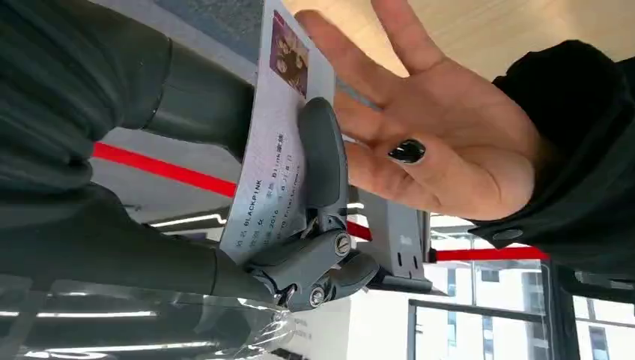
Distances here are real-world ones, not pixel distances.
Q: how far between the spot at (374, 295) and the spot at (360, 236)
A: 2.106 meters
